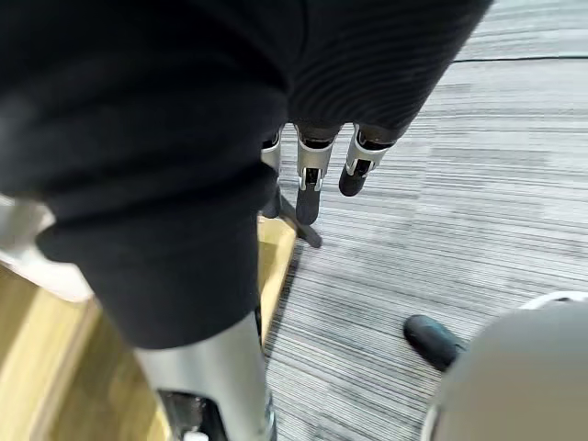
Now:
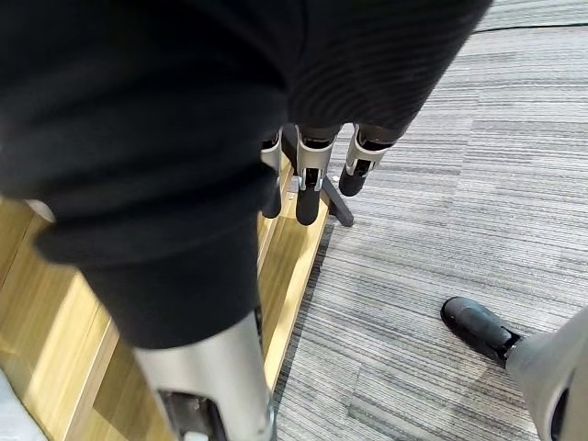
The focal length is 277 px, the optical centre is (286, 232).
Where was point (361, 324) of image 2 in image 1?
[328, 344]
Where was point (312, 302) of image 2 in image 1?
[282, 323]
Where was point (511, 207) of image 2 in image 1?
[464, 230]
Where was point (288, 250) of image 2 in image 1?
hidden
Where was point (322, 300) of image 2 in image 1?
[291, 321]
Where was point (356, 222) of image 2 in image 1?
[324, 243]
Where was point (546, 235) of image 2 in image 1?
[496, 256]
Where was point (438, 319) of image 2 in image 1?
[400, 337]
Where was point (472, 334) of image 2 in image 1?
[430, 353]
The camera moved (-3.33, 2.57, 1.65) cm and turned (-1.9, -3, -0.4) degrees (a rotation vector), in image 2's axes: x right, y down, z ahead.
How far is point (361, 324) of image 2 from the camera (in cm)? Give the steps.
In image 1: (328, 344)
Lens distortion: small
Corrected for the turn = (328, 344) rotated by (1.9, 3, 0.4) degrees = (342, 335)
Parallax in x = 342 - 361 = -19 px
Pixels from centre = 342 - 286 = 56 px
Depth = (focal length × move right - pixels from centre × move ahead) / parallax = (277 × (-3.33) - 56 × 1.65) / (-19) = (-922.41 - 92.4) / (-19) = -1014.81 / (-19) = 53.4 cm
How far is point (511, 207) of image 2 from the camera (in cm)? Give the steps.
In image 1: (464, 230)
Lens distortion: small
Corrected for the turn = (464, 230) rotated by (1.9, 3, 0.4) degrees = (485, 222)
Parallax in x = 485 - 511 = -26 px
Pixels from centre = 485 - 286 = 199 px
Depth = (focal length × move right - pixels from centre × move ahead) / parallax = (277 × (-3.33) - 199 × 1.65) / (-26) = (-922.41 - 328.35) / (-26) = -1250.76 / (-26) = 48.1 cm
